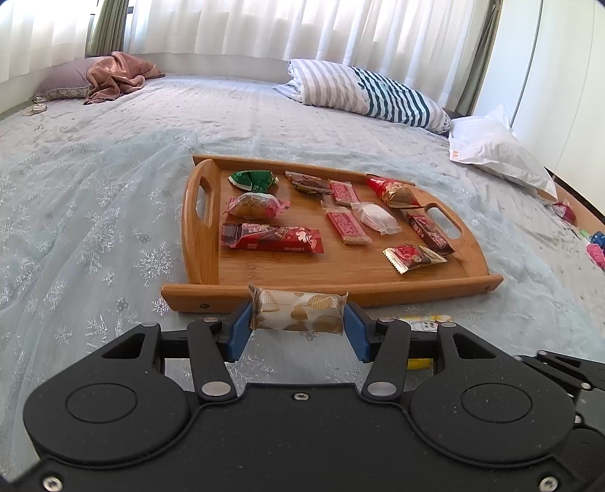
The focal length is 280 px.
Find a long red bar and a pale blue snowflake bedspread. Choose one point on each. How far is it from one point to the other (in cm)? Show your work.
Long red bar: at (272, 237), depth: about 26.1 cm
Pale blue snowflake bedspread: at (95, 235), depth: about 22.3 cm
Offset in the image plane: about 17.6 cm
Depth offset = 26.1 - 22.3 = 3.8 cm
Total distance = sqrt(offset in the image plane^2 + depth offset^2) = sqrt(17.6^2 + 3.8^2) = 18.0 cm
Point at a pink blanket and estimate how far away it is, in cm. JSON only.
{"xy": [117, 76], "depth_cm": 76.2}
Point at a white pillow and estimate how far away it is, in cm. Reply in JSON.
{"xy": [495, 151], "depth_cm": 84.7}
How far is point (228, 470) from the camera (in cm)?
3.6
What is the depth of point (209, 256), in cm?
23.0
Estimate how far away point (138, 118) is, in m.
0.557
